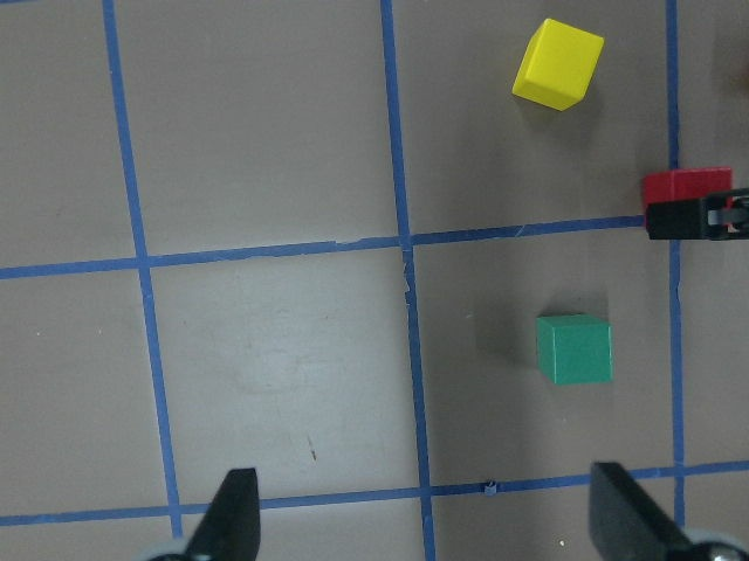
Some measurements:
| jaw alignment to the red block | 22.5 centimeters right / 10.5 centimeters up |
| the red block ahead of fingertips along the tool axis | 29.0 centimeters |
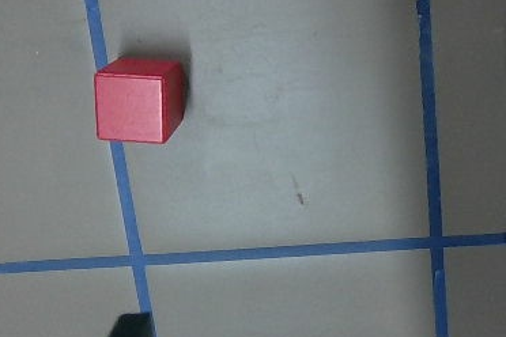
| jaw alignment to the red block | 11.8 centimeters left / 3.1 centimeters up |
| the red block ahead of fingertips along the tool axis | 27.0 centimeters |
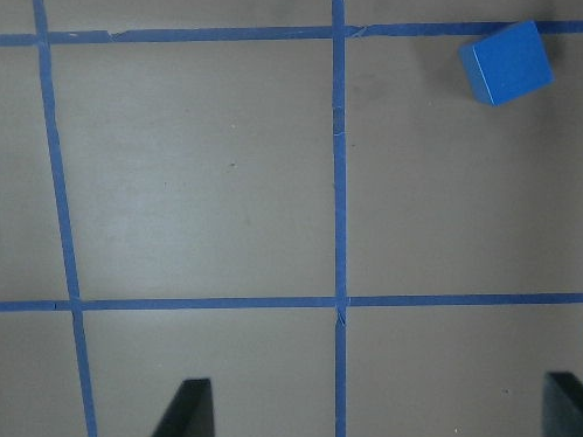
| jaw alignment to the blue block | 11.6 centimeters right / 12.3 centimeters up |
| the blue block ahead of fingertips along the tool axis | 25.9 centimeters |
